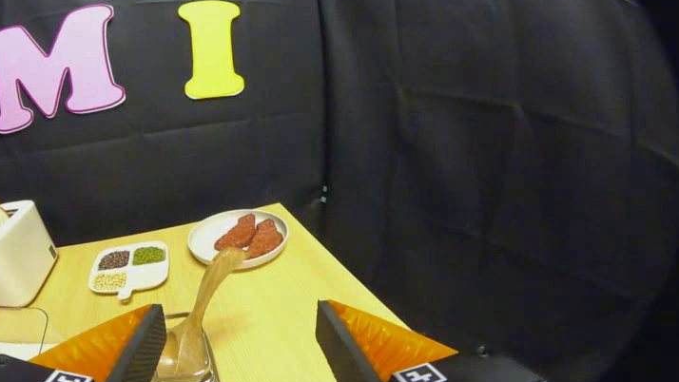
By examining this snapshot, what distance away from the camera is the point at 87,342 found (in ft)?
0.240

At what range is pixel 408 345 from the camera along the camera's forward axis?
10.4 cm

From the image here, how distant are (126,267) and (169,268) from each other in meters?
0.088

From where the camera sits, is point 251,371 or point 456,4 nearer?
point 251,371

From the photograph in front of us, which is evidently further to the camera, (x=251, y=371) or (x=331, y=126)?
(x=331, y=126)

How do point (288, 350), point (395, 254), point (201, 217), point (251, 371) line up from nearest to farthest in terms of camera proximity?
1. point (251, 371)
2. point (288, 350)
3. point (201, 217)
4. point (395, 254)

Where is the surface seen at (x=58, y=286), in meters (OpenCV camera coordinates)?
(-0.497, 0.226, 0.362)

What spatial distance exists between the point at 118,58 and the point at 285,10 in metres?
0.510

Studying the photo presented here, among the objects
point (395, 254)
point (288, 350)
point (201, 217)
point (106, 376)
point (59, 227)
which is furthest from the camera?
point (395, 254)

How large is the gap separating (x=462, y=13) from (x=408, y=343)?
0.772m

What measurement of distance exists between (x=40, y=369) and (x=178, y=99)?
2.468 feet

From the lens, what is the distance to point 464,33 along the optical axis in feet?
1.973

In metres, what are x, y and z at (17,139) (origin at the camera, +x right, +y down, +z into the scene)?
(-0.725, -0.132, 0.396)

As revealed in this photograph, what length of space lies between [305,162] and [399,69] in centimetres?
44.5

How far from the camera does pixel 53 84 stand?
421mm

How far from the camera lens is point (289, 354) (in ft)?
1.120

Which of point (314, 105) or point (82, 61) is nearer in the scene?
point (82, 61)

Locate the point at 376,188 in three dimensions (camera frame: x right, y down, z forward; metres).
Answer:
(0.112, -0.007, 0.913)

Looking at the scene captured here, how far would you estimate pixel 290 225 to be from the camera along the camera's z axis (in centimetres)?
64.9

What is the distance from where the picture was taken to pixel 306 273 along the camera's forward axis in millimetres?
502

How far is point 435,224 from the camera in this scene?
2.664ft

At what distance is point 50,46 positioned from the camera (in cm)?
37.8

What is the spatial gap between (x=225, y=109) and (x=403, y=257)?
70.4 centimetres
